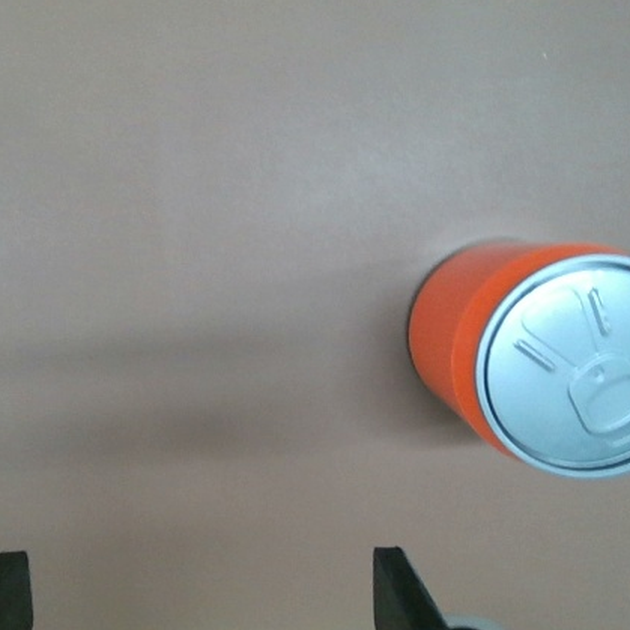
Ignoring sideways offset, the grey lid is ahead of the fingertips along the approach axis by 254 millimetres.
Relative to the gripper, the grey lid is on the right.
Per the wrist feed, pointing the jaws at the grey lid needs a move up.
